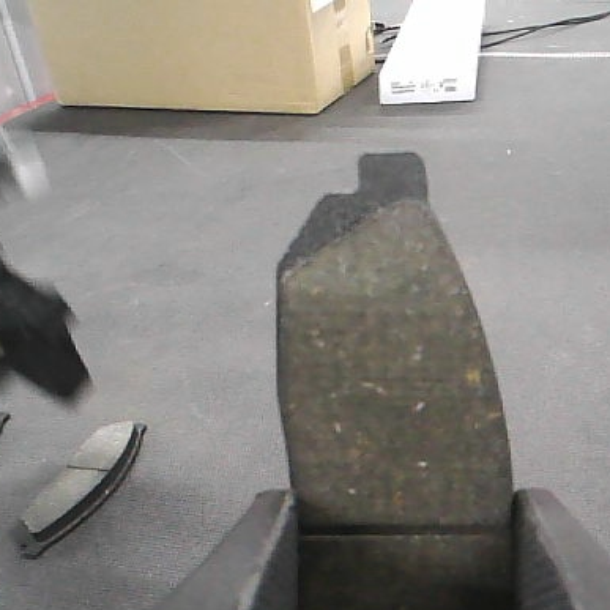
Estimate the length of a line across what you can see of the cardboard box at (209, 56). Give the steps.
Actual size: about 51.0 cm
Edges: (46, 56), (372, 56)
Size in the image = 372 - 46 = 326 px
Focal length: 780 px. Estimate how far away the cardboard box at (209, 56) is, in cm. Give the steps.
Distance = focal length * actual size / size in the image = 780 * 51.0 / 326 = 122.0 cm
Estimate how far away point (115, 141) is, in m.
1.104
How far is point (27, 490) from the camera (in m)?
0.500
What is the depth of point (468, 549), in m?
0.116
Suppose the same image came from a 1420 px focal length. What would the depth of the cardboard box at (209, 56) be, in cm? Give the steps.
Distance = focal length * actual size / size in the image = 1420 * 51.0 / 326 = 222.1 cm
